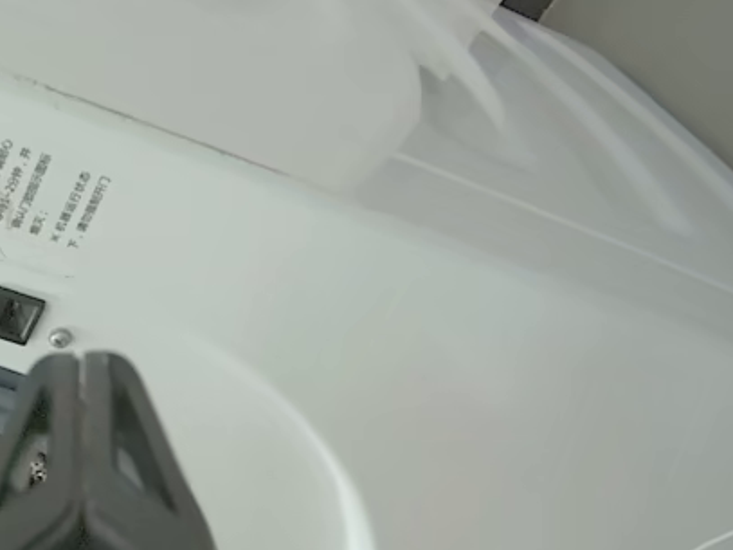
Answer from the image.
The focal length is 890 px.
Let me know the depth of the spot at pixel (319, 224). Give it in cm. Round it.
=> 30 cm
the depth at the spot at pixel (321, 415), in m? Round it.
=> 0.35 m
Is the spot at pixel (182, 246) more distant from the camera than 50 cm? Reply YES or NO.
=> NO
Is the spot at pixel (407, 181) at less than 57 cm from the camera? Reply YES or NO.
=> YES
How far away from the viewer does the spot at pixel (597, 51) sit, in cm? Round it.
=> 87 cm
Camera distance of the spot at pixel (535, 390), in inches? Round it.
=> 15 in
